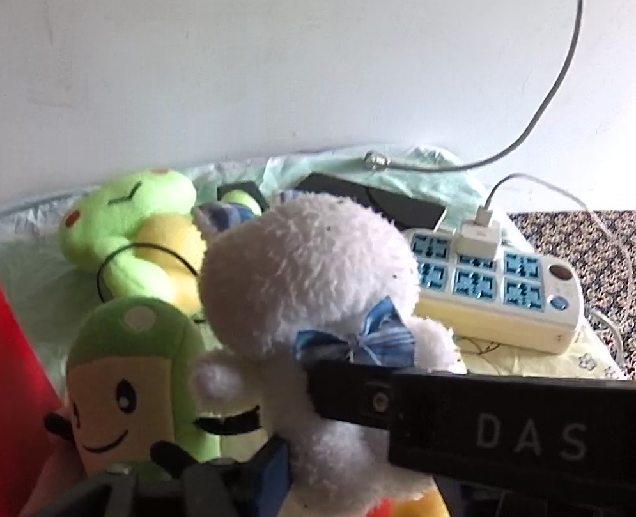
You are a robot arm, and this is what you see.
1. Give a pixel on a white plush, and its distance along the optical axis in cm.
x=309, y=283, 15 cm
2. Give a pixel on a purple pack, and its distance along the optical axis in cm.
There isn't a purple pack in this view.
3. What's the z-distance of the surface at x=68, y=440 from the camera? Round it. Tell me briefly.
It's roughly 21 cm from the lens.
